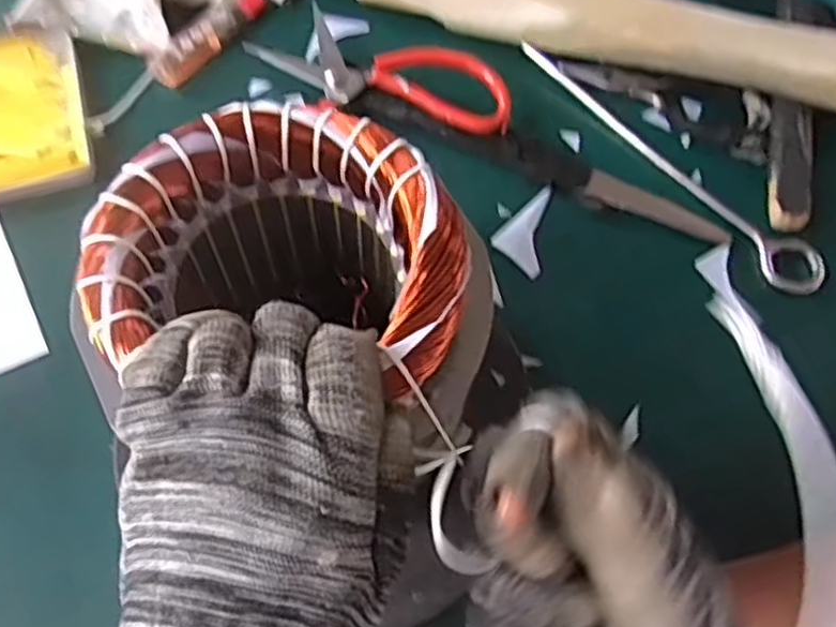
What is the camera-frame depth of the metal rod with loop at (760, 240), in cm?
45.5
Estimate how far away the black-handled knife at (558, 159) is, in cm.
45.0
